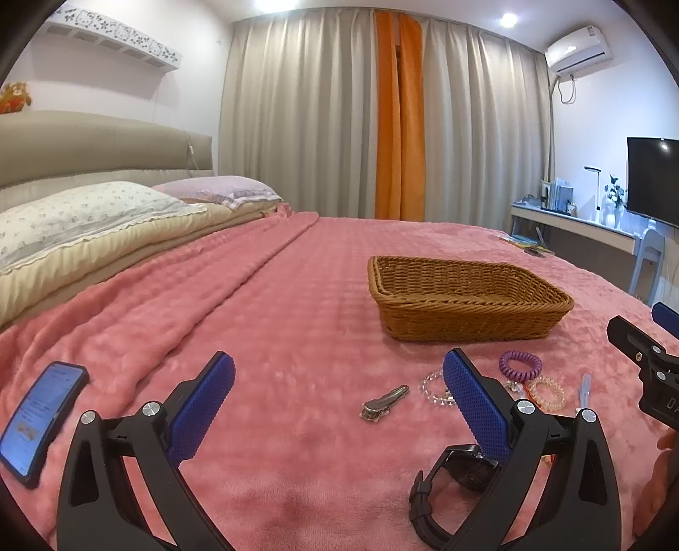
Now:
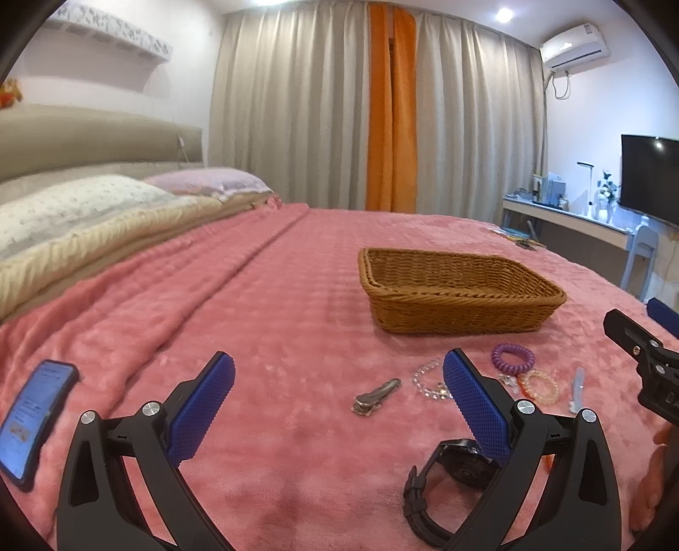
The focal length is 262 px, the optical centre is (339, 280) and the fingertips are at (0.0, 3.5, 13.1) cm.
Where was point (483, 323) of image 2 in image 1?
[490, 330]
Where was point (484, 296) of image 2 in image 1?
[492, 304]
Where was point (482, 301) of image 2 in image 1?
[490, 308]
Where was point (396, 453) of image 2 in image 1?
[402, 459]
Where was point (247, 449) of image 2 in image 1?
[254, 453]
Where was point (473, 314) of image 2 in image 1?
[481, 322]
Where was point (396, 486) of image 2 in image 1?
[401, 490]
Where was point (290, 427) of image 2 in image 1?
[297, 432]
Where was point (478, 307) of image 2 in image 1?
[485, 314]
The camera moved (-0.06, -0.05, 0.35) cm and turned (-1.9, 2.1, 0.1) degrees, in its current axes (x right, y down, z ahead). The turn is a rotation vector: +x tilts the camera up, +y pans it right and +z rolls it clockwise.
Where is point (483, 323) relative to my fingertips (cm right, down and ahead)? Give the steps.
Match in image 1: (490, 330)
Lens distortion: too large to triangulate
Depth ≈ 27.9 cm
Right of the camera ≈ 17.3 cm
Down from the camera ≈ 5.1 cm
From the fingertips = (right, down, depth) - fingertips = (17.3, 5.1, 27.9) - (0.0, 3.5, 13.1) = (17.3, 1.6, 14.8) cm
Between the fingers? no
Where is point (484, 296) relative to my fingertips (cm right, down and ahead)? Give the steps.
Match in image 1: (492, 304)
Lens distortion: too large to triangulate
Depth ≈ 25.3 cm
Right of the camera ≈ 15.7 cm
Down from the camera ≈ 1.8 cm
From the fingertips = (right, down, depth) - fingertips = (15.7, 1.8, 25.3) - (0.0, 3.5, 13.1) = (15.7, -1.7, 12.2) cm
Between the fingers? no
